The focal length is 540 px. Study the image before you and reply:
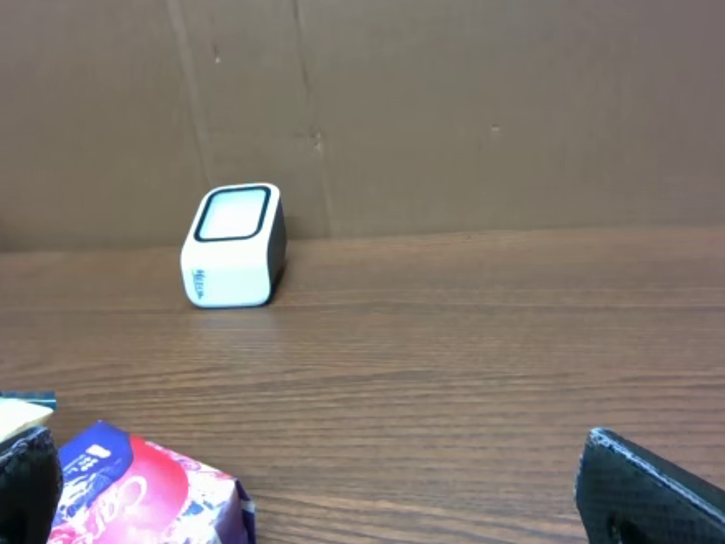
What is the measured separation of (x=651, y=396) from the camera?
1.197 feet

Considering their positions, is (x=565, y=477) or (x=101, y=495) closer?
(x=101, y=495)

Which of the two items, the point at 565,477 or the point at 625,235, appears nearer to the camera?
the point at 565,477

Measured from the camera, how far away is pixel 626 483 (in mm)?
85

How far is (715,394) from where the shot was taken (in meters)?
0.361

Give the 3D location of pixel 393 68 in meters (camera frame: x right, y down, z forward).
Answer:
(0.031, -0.212, 0.559)

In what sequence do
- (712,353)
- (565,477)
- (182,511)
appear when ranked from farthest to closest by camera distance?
(712,353), (565,477), (182,511)

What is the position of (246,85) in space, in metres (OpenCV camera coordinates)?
(-0.131, -0.210, 0.590)

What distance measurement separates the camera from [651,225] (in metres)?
0.592

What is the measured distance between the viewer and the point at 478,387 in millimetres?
388

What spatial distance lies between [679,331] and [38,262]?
0.741 meters

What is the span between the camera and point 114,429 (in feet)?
0.978

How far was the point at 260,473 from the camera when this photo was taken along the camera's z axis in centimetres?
33.4

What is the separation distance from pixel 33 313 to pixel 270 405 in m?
0.347

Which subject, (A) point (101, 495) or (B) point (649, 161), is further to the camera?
(B) point (649, 161)

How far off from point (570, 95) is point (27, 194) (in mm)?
699

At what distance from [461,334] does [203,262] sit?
0.249 metres

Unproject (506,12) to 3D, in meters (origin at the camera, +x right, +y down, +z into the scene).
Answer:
(0.136, -0.248, 0.519)

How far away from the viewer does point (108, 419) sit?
394 millimetres

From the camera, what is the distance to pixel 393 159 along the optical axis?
604 mm

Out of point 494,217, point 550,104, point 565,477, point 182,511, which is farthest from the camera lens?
point 494,217

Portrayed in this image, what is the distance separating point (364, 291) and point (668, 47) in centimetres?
36.1

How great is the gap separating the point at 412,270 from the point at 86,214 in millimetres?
461
